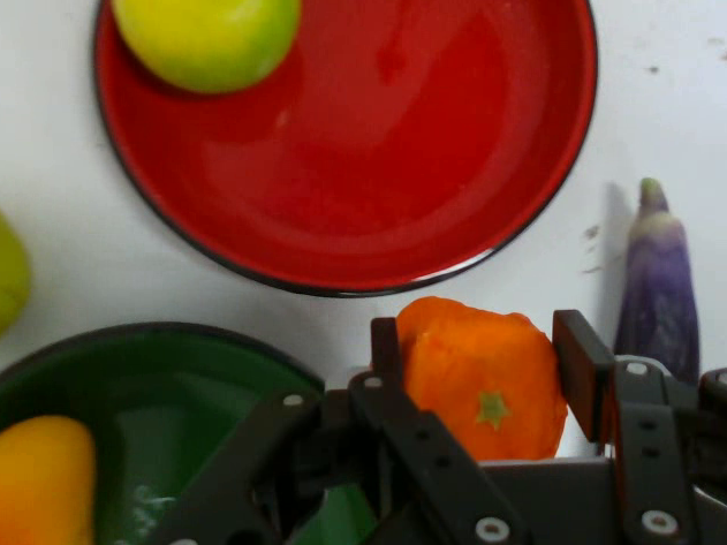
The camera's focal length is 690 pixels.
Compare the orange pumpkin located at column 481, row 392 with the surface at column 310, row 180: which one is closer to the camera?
Going with the orange pumpkin located at column 481, row 392.

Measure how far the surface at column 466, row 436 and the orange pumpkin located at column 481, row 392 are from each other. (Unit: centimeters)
Close to 1.1 cm.

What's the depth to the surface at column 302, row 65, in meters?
Its depth is about 0.377 m.

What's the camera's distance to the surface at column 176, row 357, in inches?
It's about 12.5 in away.

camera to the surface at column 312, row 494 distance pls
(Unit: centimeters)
That's 14.2 cm.

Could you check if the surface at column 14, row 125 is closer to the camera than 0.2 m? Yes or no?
no

